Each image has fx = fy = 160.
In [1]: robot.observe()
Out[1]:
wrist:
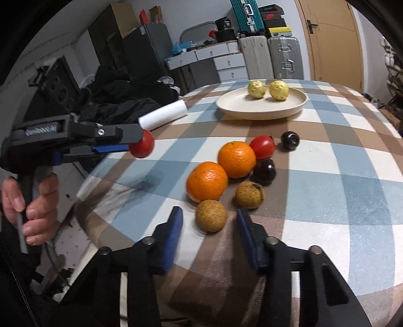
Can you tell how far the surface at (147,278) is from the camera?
Maybe 51 millimetres.
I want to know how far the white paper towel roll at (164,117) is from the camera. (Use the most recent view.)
I'd say 372 millimetres.
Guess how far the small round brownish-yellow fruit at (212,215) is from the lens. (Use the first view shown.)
Estimated at 125 millimetres.
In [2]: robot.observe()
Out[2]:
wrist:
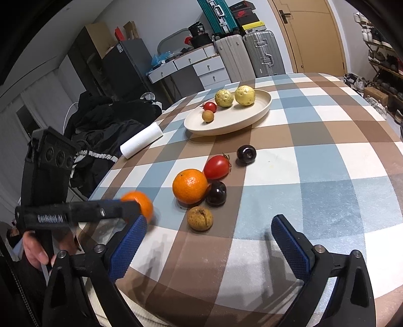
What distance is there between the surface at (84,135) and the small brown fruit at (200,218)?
874 millimetres or so.
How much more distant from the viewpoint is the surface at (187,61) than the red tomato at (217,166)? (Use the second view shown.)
The gap is 1329 millimetres.
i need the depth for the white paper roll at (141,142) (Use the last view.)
395 millimetres, roughly.
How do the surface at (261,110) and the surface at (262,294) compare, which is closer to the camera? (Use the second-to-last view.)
The surface at (262,294) is in front.
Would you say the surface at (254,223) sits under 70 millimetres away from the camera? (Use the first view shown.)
no
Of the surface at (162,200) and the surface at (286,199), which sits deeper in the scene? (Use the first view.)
I'd go with the surface at (162,200).
